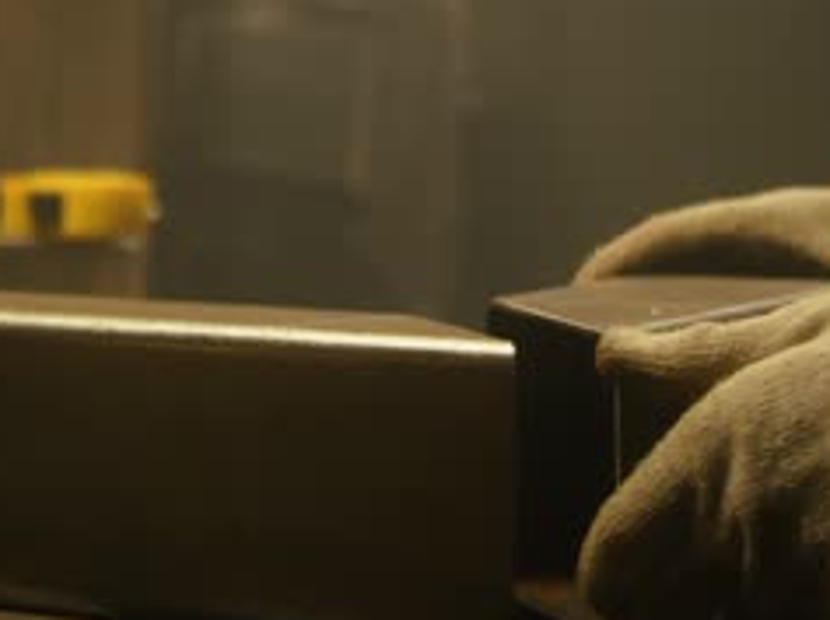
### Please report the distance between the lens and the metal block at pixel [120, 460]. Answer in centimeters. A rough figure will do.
Its depth is about 102 cm.

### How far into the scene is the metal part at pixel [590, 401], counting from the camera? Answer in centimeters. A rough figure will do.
Around 111 cm.

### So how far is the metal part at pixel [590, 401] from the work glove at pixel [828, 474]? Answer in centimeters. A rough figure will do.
I'd say 19 cm.

